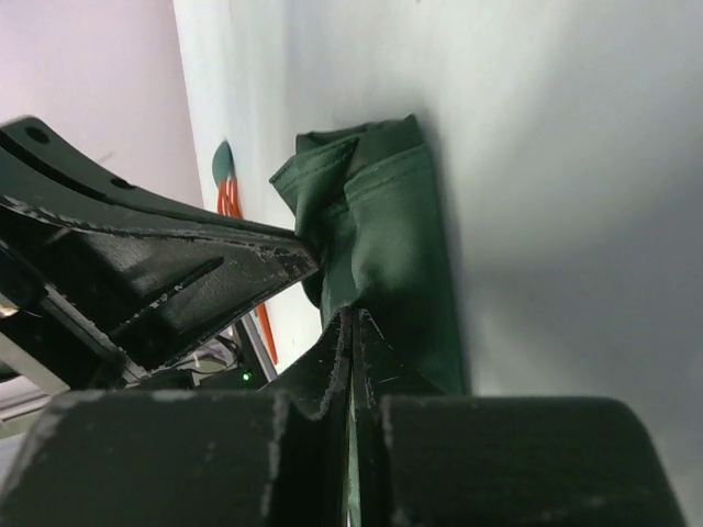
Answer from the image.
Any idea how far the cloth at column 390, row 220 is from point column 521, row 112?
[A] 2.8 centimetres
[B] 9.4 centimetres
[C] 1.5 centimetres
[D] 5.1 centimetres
[D]
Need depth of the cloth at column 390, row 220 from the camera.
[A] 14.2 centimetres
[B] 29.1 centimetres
[A]
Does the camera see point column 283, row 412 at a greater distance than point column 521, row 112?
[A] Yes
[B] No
[B]
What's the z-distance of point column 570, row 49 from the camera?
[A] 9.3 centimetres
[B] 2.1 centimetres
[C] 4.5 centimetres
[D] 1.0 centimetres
[A]
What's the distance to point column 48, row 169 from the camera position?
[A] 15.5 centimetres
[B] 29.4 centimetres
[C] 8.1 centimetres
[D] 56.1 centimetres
[A]
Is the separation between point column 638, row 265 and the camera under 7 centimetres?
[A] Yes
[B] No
[B]
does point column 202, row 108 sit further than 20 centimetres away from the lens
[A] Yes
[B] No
[A]
